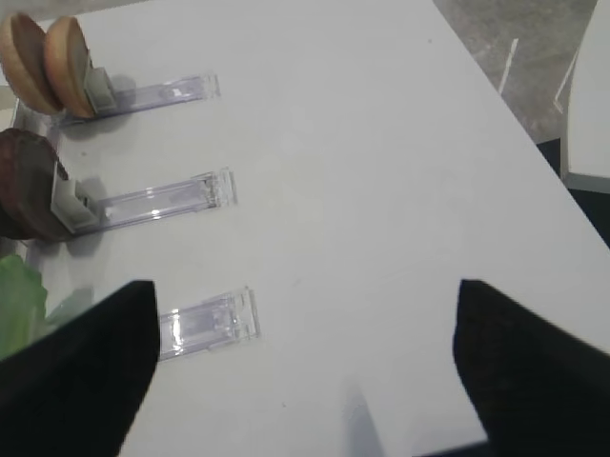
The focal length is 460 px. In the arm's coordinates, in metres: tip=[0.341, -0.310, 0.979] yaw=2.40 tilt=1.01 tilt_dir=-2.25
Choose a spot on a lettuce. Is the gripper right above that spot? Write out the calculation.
Lettuce: at (17, 296)
Spot straight below the gripper: (339, 449)
Offset right in the image ≈ -0.192 m
Offset up in the image ≈ 0.078 m
Image right, in the arm's axes = (cos(yaw), sin(yaw)) = (cos(2.40), sin(2.40)) = (-0.737, 0.675)
Image up, in the arm's axes = (-sin(yaw), cos(yaw)) = (-0.675, -0.737)
Move = offset right · image right + offset up · image up = -0.192 · (-0.737, 0.675) + 0.078 · (-0.675, -0.737) = (0.089, -0.187) m
New position = tip + move = (0.341, -0.310) + (0.089, -0.187) = (0.430, -0.497) m
Distance to move = √(0.089² + (-0.187)²) = 0.207 m
Lined up (within 0.02 m)? 0.207 ≥ 0.02, so no
